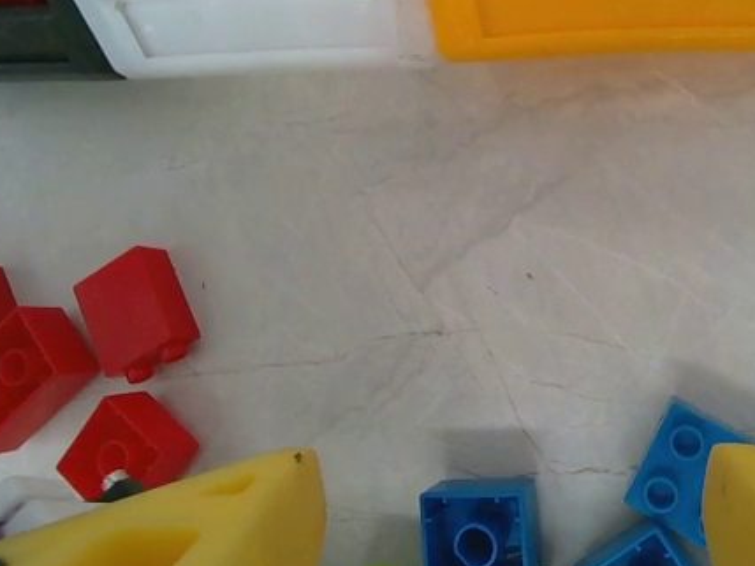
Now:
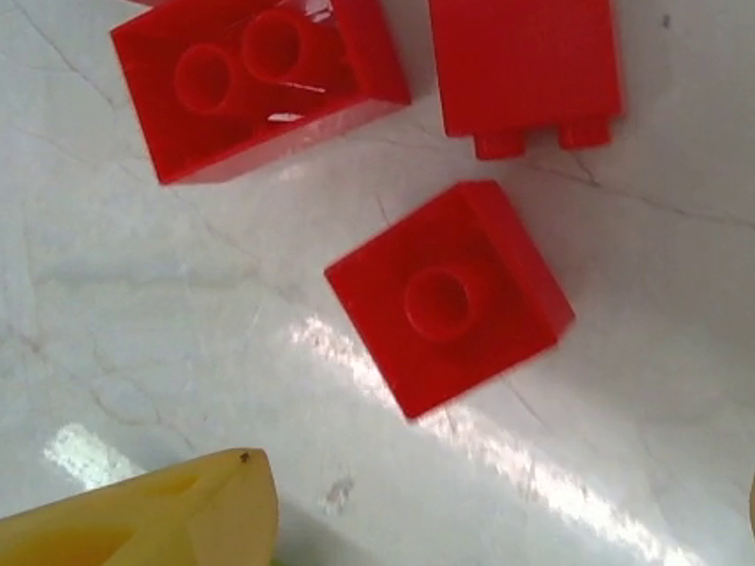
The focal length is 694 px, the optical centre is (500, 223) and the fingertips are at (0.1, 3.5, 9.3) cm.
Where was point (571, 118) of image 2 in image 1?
[157, 348]
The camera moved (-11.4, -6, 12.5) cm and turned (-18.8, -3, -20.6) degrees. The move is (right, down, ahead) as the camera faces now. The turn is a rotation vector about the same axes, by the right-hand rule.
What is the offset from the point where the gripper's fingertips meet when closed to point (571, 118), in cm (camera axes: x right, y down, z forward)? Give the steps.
Same point in image 1: (157, 348)
Lens distortion: small
Without the rotation = (157, 348) rotated by (18.8, 3, 20.6) degrees = (212, 0)
Disparity in x = 212 - 571 = -359 px
Pixels from centre = 212 - 500 = -288 px
Depth = (focal length × move right - pixels from centre × move ahead) / disparity = (694 × (-11.4) - (-288) × 12.5) / (-359) = (-7911.6 - (-3600)) / (-359) = -4311.6 / (-359) = 12.0 cm
Right of the camera = (x - centre x) × depth / focal length = (571 - 500) × 12.0 / 694 = 1.2 cm
Down from the camera = (y - centre y) × depth / focal length = (118 - 223) × 12.0 / 694 = -1.8 cm
Offset = (right, down, depth) - fingertips = (1.2, -1.8, 12.0) - (0.1, 3.5, 9.3) = (1.1, -5.3, 2.7) cm
Between the fingers? no
